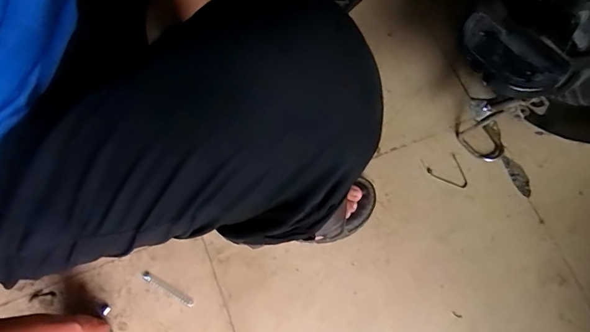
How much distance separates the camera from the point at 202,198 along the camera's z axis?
0.24m

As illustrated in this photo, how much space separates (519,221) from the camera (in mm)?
732

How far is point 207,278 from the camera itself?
0.69 metres

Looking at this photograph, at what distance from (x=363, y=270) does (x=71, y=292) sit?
516 mm

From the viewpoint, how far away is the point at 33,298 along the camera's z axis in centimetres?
67.7

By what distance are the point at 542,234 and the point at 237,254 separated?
0.57 m

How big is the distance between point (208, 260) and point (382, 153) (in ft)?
1.26

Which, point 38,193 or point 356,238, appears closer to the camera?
point 38,193

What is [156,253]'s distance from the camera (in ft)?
2.28

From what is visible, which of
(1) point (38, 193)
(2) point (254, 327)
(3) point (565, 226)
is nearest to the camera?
(1) point (38, 193)

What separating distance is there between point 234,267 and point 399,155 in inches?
14.92

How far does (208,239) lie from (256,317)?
159 mm

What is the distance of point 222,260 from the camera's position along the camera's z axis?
27.44 inches

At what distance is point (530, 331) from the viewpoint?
667 mm

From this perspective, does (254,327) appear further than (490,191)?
No

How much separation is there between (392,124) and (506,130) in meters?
0.24

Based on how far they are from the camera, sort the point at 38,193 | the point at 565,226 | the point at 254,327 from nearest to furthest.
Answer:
1. the point at 38,193
2. the point at 254,327
3. the point at 565,226

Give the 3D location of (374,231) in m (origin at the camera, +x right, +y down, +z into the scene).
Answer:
(0.146, 0.121, 0.716)

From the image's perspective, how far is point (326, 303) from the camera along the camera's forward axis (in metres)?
0.68

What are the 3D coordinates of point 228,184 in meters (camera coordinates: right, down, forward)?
(-0.040, 0.011, 0.232)

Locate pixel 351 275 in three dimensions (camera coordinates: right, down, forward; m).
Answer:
(0.102, 0.196, 0.693)

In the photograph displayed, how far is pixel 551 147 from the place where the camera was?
0.78 m
